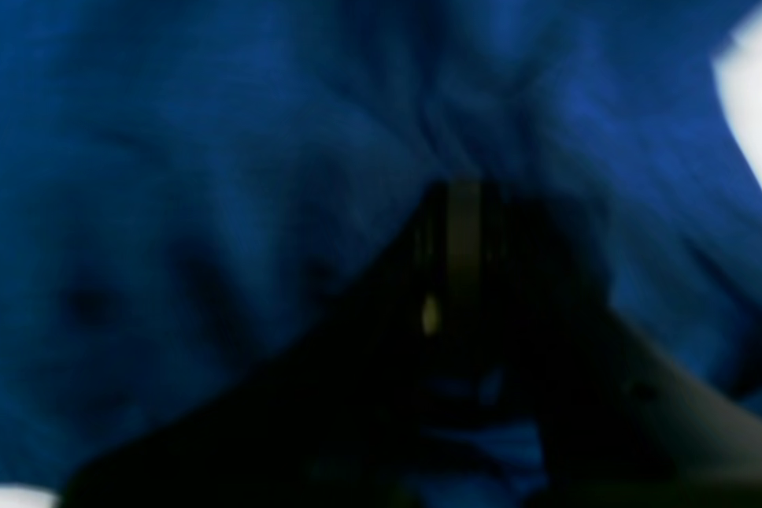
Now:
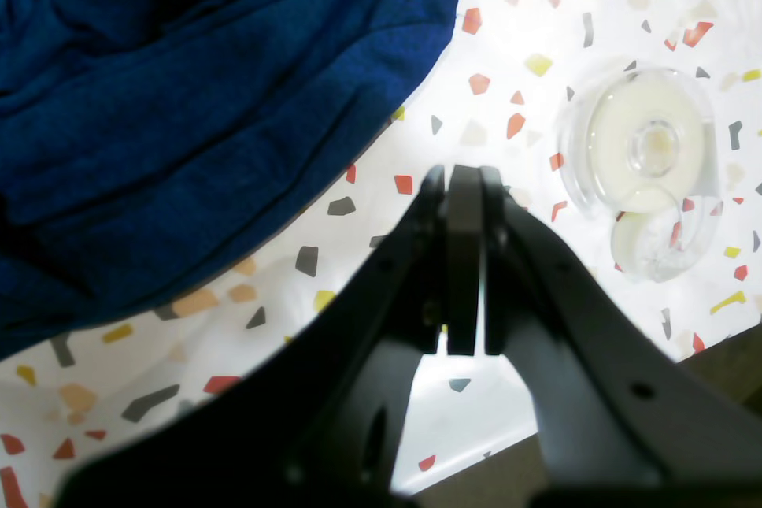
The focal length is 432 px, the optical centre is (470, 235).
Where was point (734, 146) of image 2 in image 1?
out of view
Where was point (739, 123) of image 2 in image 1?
out of view
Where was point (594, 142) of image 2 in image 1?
out of view
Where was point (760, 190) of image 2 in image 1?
out of view
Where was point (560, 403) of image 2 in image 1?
on the gripper
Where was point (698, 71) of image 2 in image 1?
out of view
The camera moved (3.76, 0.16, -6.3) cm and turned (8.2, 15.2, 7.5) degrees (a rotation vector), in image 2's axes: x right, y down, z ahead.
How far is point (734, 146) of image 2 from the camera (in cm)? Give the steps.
In image 1: out of view, so can't triangulate
Depth by eye: about 23.0 cm
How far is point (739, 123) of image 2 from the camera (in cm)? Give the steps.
In image 1: out of view, so can't triangulate
Depth by eye: about 22.9 cm
